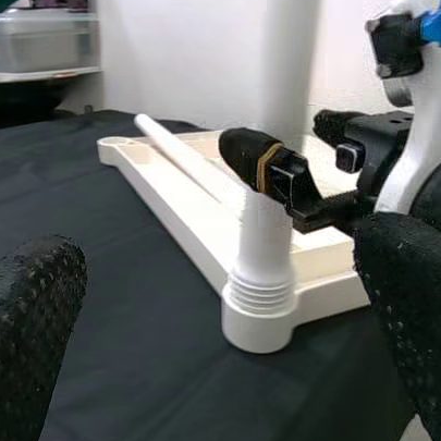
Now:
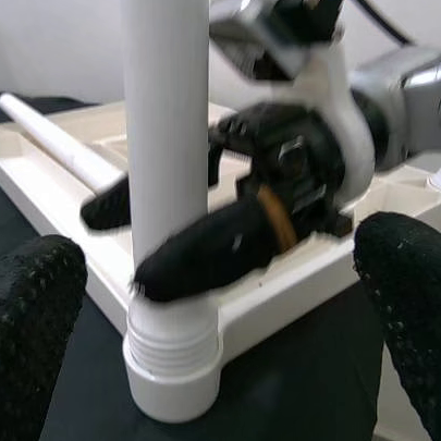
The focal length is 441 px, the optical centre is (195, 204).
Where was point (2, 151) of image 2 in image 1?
[136, 158]
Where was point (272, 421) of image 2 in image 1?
[328, 367]
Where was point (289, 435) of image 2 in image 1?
[340, 378]
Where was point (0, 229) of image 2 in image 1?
[131, 213]
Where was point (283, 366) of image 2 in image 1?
[343, 335]
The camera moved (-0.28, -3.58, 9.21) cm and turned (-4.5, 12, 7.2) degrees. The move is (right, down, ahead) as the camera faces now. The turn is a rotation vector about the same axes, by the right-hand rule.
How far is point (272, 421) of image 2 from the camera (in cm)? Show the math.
Match in image 1: (328, 367)
Lens distortion: small
Corrected for the turn = (328, 367) rotated by (4.5, -12, -7.2) degrees = (246, 312)
Disparity in y = 312 − 421 = -109 px
Pixels from centre = 312 − 204 = 108 px
Depth = (focal length × move down − pixels from centre × move ahead) / disparity = (441 × (-3.58) − 108 × 9.21) / (-109) = (-1578.78 − 994.68) / (-109) = -2573.46 / (-109) = 23.6 cm
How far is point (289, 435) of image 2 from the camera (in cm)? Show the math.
Match in image 1: (340, 378)
Lens distortion: small
Corrected for the turn = (340, 378) rotated by (4.5, -12, -7.2) degrees = (258, 319)
Disparity in y = 319 − 435 = -116 px
Pixels from centre = 319 − 204 = 115 px
Depth = (focal length × move down − pixels from centre × move ahead) / disparity = (441 × (-3.58) − 115 × 9.21) / (-116) = (-1578.78 − 1059.15) / (-116) = -2637.93 / (-116) = 22.7 cm
